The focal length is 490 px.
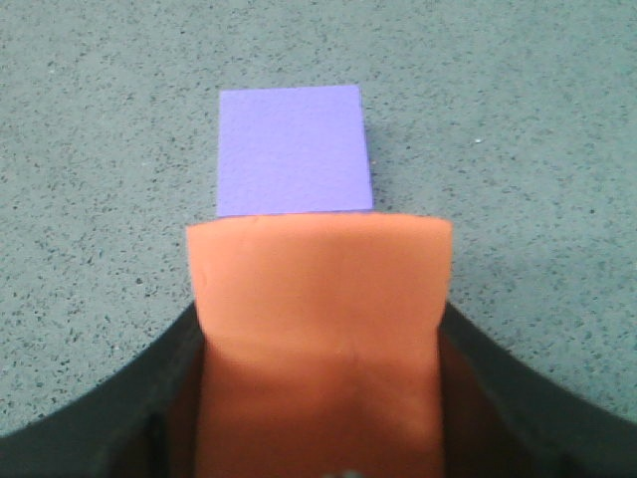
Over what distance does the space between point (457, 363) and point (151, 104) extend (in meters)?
0.248

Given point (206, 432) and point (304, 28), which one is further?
point (304, 28)

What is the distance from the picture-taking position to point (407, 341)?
99 mm

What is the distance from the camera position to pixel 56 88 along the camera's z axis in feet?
0.956

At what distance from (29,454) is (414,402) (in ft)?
0.219

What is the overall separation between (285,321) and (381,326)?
0.020 metres

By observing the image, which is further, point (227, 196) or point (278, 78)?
point (278, 78)

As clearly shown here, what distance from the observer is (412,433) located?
9.8 cm

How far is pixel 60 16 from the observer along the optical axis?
31.8 cm

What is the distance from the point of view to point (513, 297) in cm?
23.0

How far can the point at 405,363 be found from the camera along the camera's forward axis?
0.099 metres

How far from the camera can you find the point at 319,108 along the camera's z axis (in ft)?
0.679

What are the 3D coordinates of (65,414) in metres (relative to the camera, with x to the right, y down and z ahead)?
(-0.037, 0.028, 0.071)

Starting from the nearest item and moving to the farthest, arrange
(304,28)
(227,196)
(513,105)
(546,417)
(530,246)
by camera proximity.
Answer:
(546,417) → (227,196) → (530,246) → (513,105) → (304,28)

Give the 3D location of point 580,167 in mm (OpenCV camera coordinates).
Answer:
(138, -26, 260)

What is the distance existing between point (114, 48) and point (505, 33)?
0.241m

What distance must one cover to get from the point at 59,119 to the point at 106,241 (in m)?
0.087

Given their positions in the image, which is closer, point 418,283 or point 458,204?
point 418,283

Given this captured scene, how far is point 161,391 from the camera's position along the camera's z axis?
0.256 ft

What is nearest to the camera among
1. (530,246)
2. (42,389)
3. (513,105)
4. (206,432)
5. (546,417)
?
(546,417)

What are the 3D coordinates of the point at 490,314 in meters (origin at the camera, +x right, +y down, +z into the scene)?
(0.079, 0.045, 0.226)

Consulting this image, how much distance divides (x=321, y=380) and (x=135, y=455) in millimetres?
40

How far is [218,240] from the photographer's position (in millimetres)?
98
